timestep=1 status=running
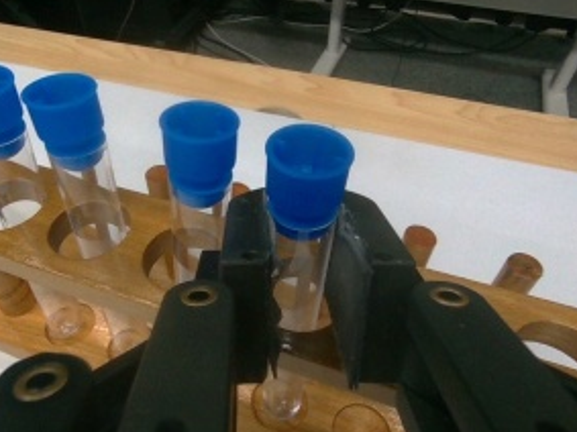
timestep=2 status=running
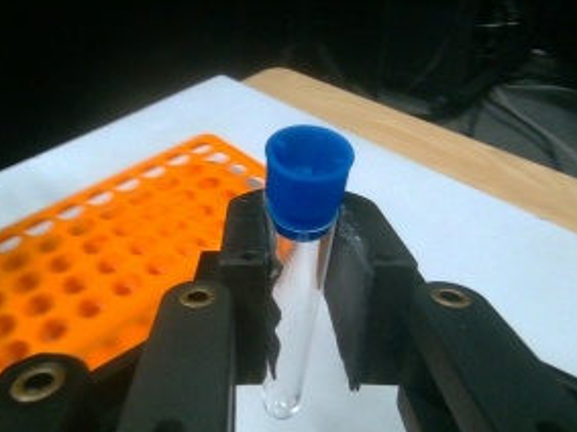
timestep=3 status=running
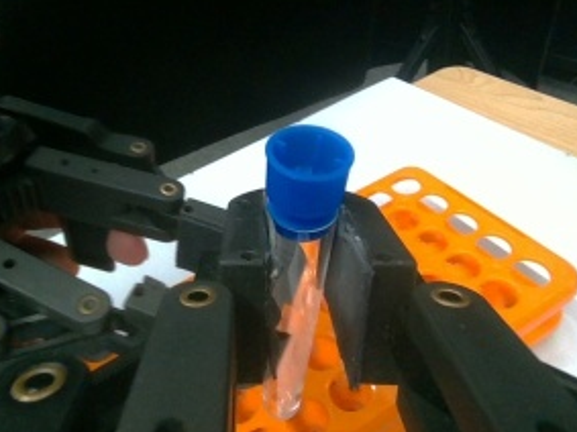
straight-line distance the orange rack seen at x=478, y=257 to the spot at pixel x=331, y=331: 0.3 ft.
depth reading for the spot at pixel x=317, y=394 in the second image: 0.8 ft.
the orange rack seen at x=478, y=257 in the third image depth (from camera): 0.8 ft.
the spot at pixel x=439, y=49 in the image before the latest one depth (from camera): 4.6 ft.
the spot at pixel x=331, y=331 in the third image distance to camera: 0.7 ft.
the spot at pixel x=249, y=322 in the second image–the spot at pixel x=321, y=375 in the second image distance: 0.6 ft.
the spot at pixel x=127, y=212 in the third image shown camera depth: 0.5 ft.
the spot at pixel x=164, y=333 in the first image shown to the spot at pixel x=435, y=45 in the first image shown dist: 6.3 ft.
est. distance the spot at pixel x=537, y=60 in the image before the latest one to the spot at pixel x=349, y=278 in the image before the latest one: 7.1 ft.
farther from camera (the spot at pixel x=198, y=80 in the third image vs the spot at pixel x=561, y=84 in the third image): The spot at pixel x=561, y=84 in the third image.
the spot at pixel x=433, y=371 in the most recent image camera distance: 0.2 ft.
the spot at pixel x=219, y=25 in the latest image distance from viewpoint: 3.3 ft.
